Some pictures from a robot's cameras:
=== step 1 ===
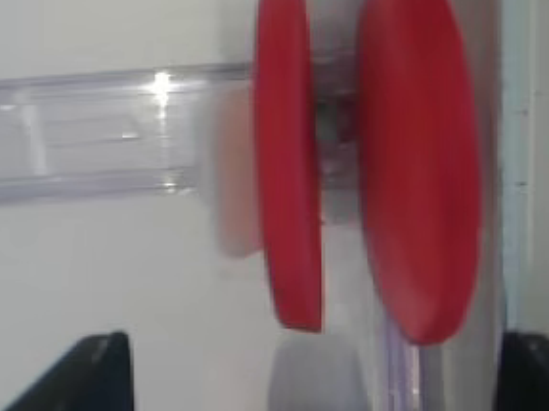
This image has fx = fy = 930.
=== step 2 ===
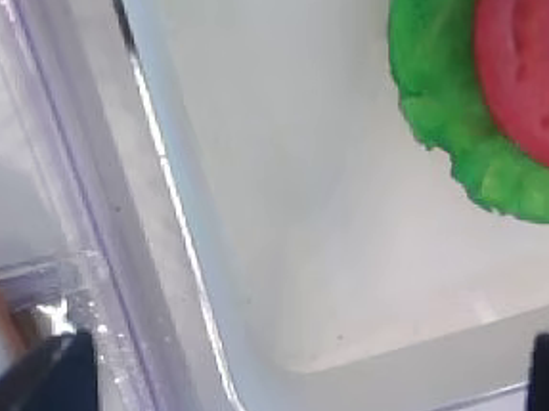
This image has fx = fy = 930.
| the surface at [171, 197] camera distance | 27 cm. |
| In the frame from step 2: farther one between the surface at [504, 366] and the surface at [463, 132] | The surface at [504, 366]. |
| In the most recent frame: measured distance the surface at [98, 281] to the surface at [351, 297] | 8 cm. |
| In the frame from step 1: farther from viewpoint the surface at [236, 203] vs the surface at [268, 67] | The surface at [236, 203]. |
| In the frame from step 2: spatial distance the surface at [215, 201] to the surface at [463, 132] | 7 cm. |
